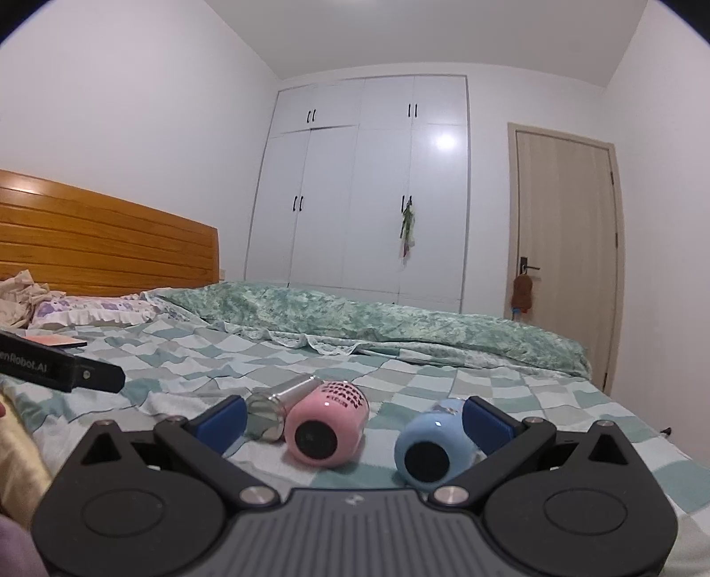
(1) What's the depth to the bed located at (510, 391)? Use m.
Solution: 0.70
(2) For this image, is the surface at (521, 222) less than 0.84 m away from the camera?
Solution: No
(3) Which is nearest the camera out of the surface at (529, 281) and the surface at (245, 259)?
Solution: surface at (529, 281)
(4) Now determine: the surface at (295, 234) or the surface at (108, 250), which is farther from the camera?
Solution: surface at (295, 234)
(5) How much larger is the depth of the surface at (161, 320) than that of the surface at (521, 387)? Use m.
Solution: 0.29
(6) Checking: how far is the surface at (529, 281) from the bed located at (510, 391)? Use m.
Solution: 1.52
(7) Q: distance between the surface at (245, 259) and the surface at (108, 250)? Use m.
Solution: 1.38
